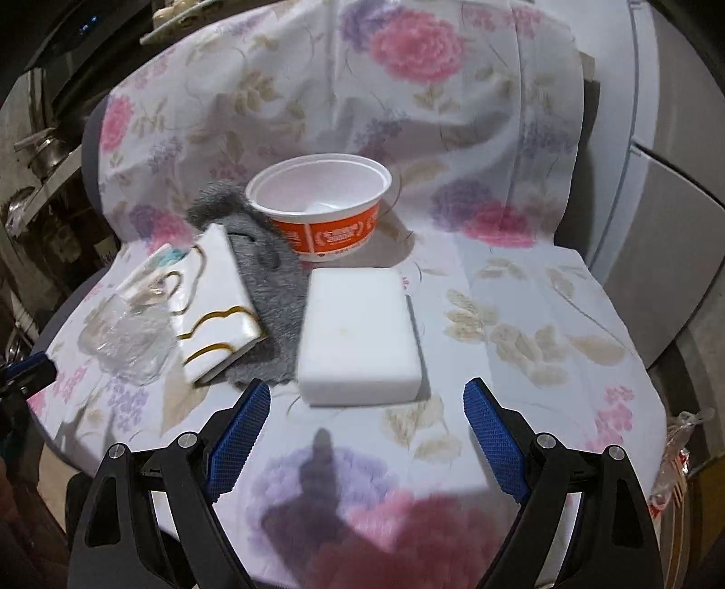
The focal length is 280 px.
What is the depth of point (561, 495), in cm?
4.4
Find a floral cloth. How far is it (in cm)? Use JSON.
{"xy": [464, 97], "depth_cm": 22.7}
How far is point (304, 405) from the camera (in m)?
0.165
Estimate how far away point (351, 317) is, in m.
0.174
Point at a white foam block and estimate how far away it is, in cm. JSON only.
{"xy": [358, 346], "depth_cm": 15.8}
